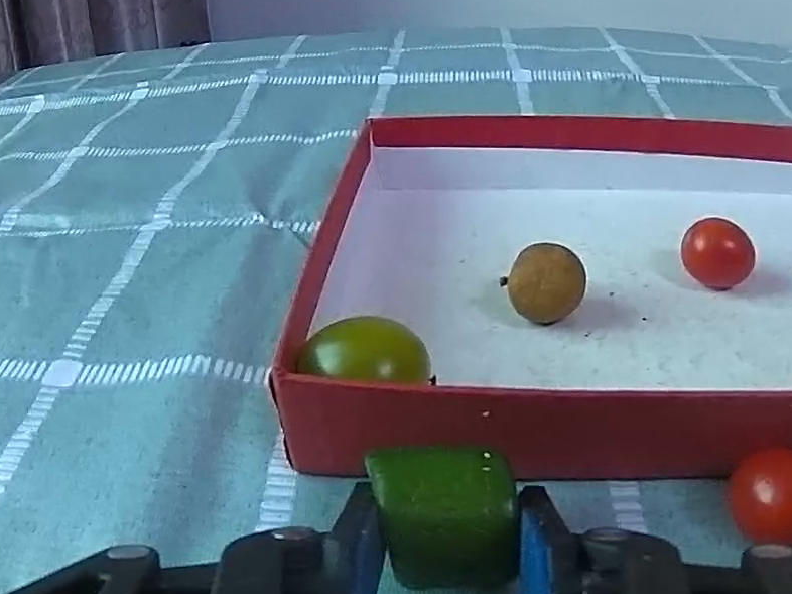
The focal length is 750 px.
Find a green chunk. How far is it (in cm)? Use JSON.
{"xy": [449, 514], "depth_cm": 13.6}
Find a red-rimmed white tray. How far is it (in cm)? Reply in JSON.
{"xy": [656, 337], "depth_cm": 24.3}
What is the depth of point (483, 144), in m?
0.330
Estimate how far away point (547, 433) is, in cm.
17.9
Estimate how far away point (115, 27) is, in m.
1.081
